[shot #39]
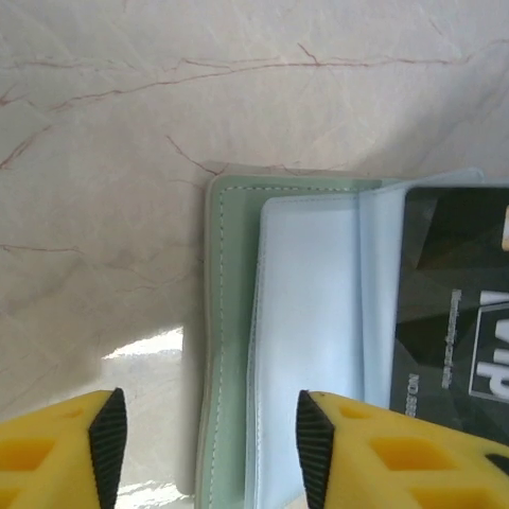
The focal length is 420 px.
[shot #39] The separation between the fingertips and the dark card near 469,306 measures 0.076 m.
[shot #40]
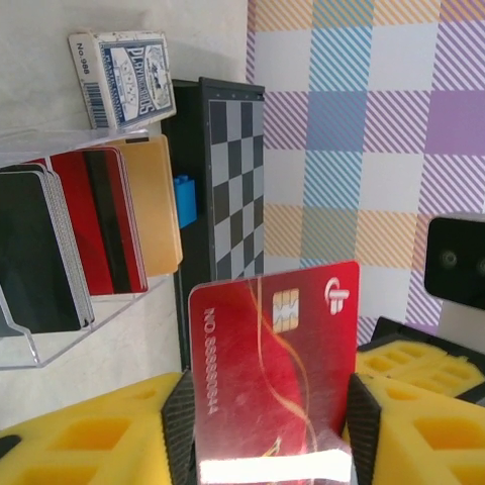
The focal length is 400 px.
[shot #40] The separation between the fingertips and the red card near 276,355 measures 0.009 m.
